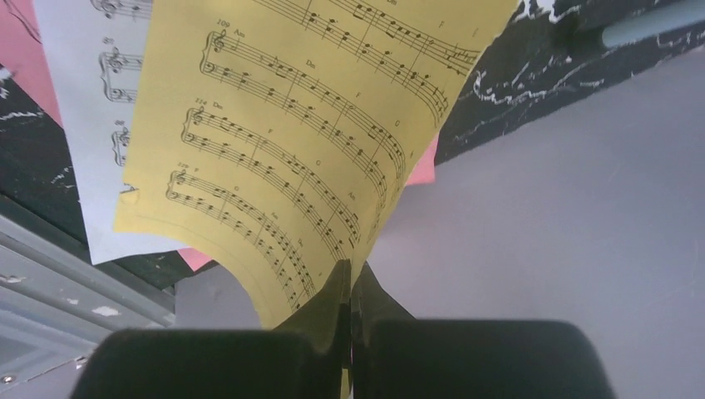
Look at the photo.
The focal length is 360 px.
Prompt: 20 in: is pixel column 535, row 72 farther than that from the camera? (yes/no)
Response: No.

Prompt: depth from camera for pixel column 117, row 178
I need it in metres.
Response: 0.21 m.

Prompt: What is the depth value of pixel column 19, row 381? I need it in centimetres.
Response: 32 cm.

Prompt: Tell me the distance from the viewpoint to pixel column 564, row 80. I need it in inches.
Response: 11 in.

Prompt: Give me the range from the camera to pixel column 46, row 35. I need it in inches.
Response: 6 in.

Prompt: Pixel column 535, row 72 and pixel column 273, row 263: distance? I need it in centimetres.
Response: 23 cm.

